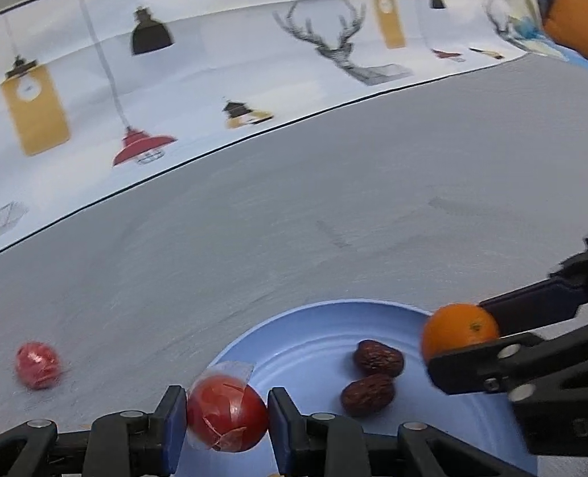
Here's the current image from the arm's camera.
Is point [489, 29] or point [190, 204] the nearer one? Answer: Point [190, 204]
Is point [382, 78] or point [132, 246] the nearer one? Answer: Point [132, 246]
Distance of point [190, 284] from the lens? Answer: Around 31.0 cm
